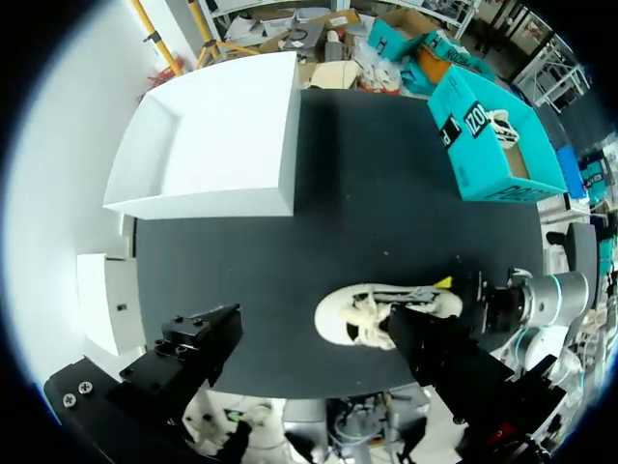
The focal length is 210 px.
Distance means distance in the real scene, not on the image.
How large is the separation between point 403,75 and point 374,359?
1854mm

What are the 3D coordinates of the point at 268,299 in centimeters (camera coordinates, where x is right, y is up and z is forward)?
(-8.2, -11.0, 34.6)

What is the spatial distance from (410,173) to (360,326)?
307 millimetres

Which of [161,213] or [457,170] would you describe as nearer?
[161,213]

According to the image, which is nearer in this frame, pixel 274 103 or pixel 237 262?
pixel 237 262

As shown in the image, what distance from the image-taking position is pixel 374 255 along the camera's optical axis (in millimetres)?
354

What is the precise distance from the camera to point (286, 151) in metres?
0.259

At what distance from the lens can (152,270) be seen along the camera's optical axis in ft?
1.162

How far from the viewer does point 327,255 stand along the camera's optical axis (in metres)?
0.355

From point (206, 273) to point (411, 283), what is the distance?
39.3 centimetres

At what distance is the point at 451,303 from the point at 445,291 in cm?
3.0

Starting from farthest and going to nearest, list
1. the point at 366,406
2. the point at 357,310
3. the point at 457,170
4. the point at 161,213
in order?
the point at 366,406 → the point at 457,170 → the point at 161,213 → the point at 357,310

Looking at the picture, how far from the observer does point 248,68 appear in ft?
0.952

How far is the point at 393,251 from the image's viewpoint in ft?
1.162

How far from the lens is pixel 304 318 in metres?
0.342

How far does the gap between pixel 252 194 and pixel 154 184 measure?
0.357 metres

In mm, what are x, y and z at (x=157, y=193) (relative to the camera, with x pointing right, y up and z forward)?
(-376, 105, 375)

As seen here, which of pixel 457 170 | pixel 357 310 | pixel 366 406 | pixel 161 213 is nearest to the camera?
pixel 357 310

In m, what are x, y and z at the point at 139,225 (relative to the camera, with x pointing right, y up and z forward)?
(-0.433, 0.029, 0.366)

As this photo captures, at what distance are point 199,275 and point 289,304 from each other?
187 millimetres

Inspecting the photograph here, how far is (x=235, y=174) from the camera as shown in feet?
1.230

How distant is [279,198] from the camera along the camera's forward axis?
0.862 feet

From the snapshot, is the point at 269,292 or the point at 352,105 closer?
the point at 269,292
